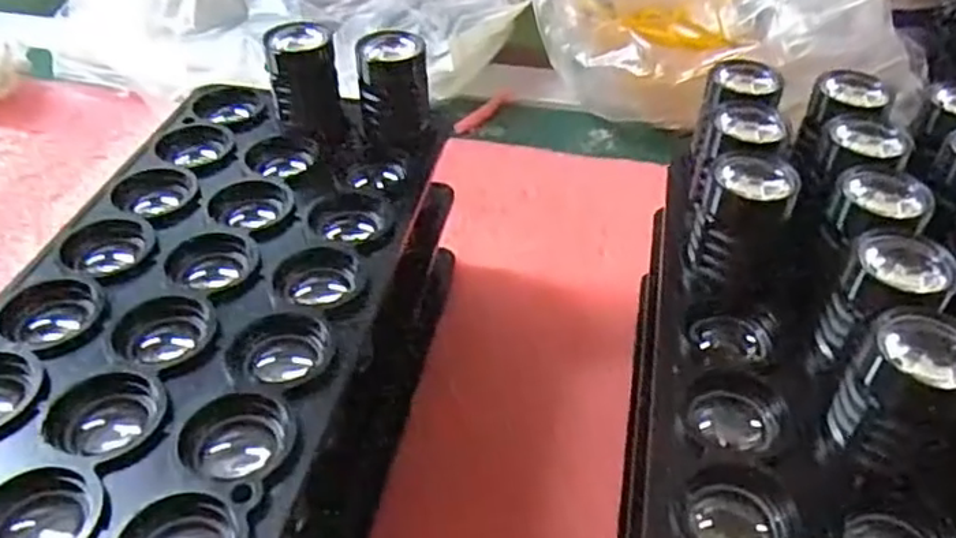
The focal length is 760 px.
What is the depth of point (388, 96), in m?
0.24
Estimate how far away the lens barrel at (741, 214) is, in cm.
20.6
